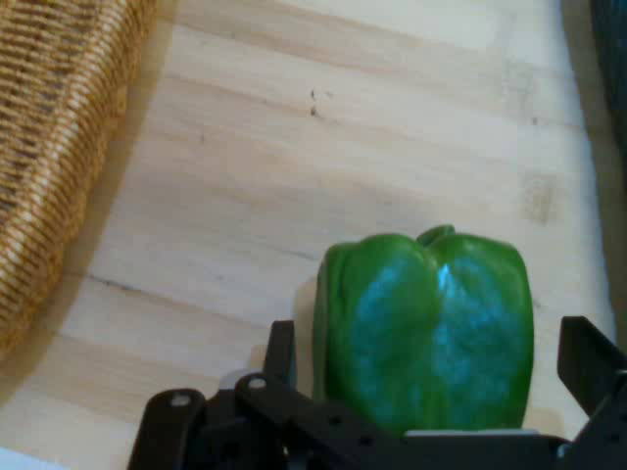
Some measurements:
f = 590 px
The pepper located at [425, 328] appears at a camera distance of 17.8cm.
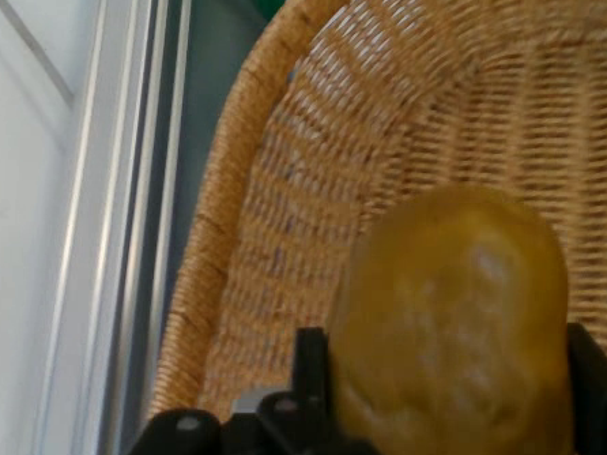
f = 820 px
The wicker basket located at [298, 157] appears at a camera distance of 39.4cm.
